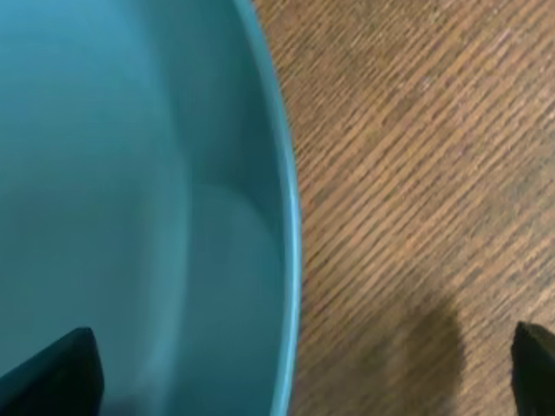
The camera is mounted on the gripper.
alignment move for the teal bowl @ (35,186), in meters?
0.070 metres left, 0.004 metres up
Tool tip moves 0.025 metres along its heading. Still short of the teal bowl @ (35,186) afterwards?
Yep
